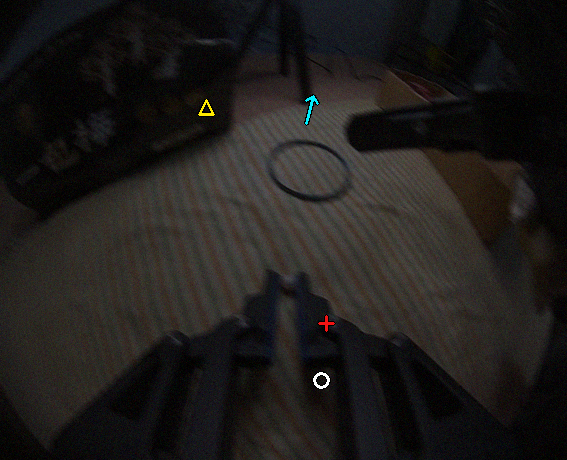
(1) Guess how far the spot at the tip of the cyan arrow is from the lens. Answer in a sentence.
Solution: The depth at the spot at the tip of the cyan arrow is 26.6 centimetres.
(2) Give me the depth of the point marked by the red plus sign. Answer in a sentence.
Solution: In camera coordinates, the point marked by the red plus sign has a depth of 7.7 centimetres.
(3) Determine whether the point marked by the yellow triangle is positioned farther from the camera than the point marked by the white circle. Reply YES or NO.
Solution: YES
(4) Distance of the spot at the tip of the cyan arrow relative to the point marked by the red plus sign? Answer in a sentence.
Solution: The point marked by the red plus sign and the spot at the tip of the cyan arrow are 28.8 centimetres apart.
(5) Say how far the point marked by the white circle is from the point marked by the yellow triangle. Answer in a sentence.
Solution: The estimated distance from the point marked by the yellow triangle to the point marked by the white circle is 20.9 centimetres.
